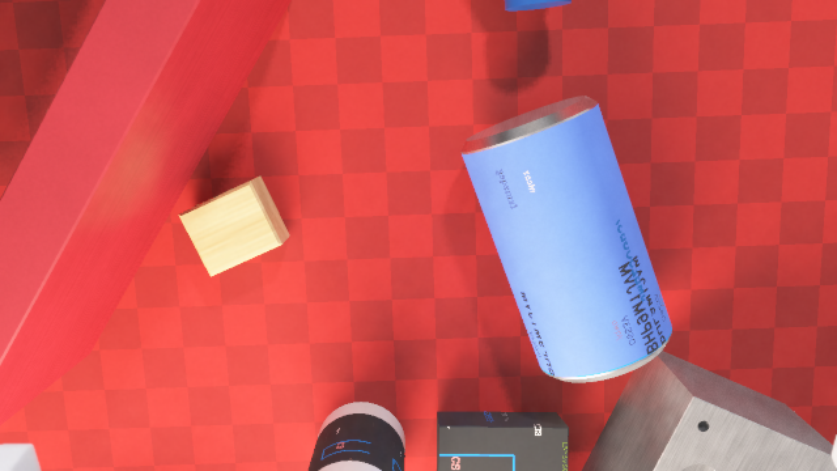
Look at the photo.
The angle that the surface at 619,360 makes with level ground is 1 degree.
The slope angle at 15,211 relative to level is 0 degrees.
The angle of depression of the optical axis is 79 degrees.
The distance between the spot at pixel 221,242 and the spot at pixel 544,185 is 6.3 in.
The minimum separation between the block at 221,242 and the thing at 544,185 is 3.8 in.
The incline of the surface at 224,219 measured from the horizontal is 0 degrees.
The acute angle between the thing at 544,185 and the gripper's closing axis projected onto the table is 71 degrees.
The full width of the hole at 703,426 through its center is 0.2 in.
